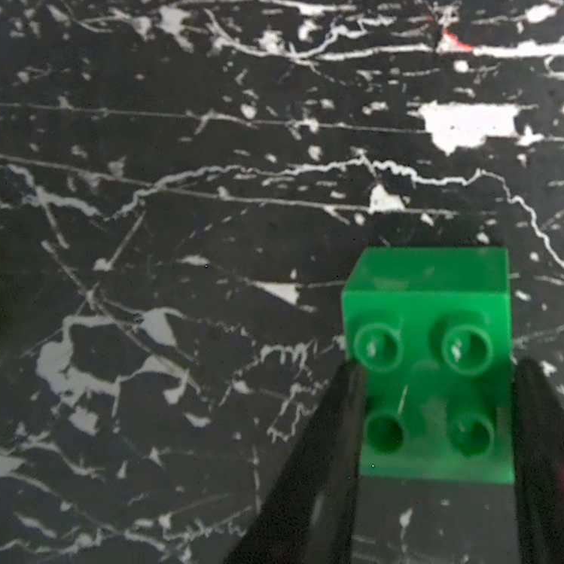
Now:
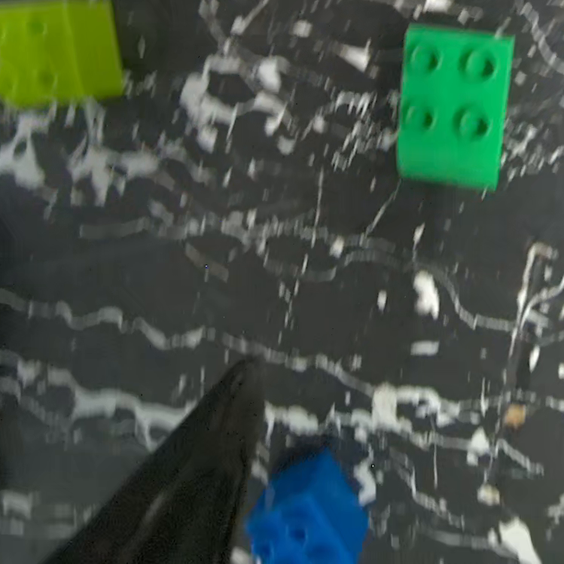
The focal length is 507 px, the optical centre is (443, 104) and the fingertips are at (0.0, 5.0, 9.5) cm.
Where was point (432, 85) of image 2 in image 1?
[395, 380]
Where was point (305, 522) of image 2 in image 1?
out of view
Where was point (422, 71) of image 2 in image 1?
[376, 360]
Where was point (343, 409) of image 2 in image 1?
out of view
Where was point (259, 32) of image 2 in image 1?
[135, 266]
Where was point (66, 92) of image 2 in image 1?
out of view
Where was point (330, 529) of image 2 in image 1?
out of view
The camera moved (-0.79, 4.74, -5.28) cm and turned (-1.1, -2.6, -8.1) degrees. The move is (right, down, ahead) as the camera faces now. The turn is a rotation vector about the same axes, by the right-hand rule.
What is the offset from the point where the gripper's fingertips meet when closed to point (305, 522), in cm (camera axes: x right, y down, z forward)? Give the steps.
In image 1: out of view, so can't triangulate
Depth ≈ 18.0 cm
Right of the camera ≈ -4.9 cm
Down from the camera ≈ 13.9 cm
Offset = (right, down, depth) − fingertips = (-4.9, 13.9, 18.0) − (0.0, 5.0, 9.5) = (-4.9, 8.9, 8.5) cm
Would closing now pinch that exact spot? no
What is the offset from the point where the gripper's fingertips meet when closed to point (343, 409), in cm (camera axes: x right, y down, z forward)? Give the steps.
In image 1: out of view, so can't triangulate
Depth ≈ 19.5 cm
Right of the camera ≈ -3.8 cm
Down from the camera ≈ 11.0 cm
Offset = (right, down, depth) − fingertips = (-3.8, 11.0, 19.5) − (0.0, 5.0, 9.5) = (-3.8, 6.0, 10.0) cm
Would closing now pinch that exact spot? no
